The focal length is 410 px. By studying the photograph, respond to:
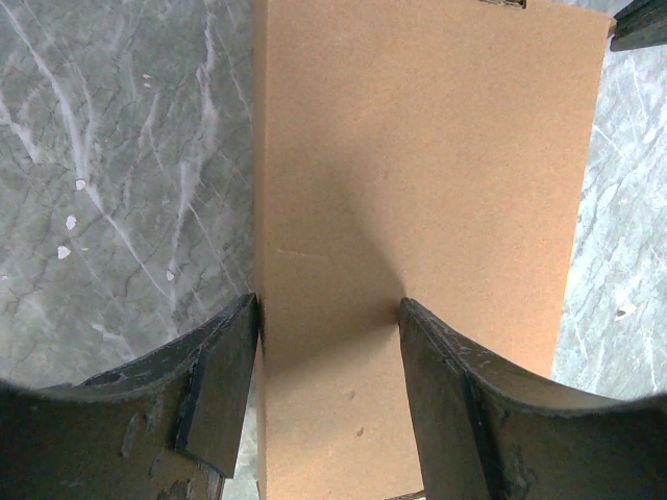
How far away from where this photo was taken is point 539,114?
0.493 feet

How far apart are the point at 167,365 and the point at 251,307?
5.2 centimetres

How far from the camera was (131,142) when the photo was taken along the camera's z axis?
13.8cm

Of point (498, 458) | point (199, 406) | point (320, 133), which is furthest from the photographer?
point (320, 133)

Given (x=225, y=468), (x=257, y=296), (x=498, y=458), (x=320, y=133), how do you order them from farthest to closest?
(x=257, y=296) → (x=320, y=133) → (x=225, y=468) → (x=498, y=458)

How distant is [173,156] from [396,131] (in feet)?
0.256

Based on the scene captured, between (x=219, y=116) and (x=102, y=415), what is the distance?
119mm

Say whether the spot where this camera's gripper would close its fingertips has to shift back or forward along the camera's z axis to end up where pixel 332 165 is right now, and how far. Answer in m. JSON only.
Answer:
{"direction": "back", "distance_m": 0.020}

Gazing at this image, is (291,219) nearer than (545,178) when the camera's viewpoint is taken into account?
Yes

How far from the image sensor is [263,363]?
14.0cm

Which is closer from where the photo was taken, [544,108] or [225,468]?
[225,468]

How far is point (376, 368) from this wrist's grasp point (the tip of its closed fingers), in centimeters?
2.9

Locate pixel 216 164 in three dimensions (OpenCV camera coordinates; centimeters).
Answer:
(-4.2, -3.2, 14.9)

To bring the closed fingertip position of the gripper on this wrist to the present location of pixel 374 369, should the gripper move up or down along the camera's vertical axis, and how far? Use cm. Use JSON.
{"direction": "down", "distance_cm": 2.5}

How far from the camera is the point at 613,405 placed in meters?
0.039

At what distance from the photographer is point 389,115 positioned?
13.1cm

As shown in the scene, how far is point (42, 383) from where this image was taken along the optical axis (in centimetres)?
14.6

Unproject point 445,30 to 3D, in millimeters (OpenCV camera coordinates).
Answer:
(37, -72, 131)

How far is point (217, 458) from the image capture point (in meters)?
0.098

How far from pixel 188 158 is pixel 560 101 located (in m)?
0.139

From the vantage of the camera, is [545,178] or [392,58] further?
[545,178]

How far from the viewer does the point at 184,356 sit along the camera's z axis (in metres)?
0.087

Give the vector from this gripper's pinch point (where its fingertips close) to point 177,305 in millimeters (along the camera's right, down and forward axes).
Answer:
(-60, 1, 6)

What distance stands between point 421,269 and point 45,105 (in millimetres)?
136

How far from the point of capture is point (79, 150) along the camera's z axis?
134 mm

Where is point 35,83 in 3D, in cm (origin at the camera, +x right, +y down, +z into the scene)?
(-9.3, -5.3, 12.6)

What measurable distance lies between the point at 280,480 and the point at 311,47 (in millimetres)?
149
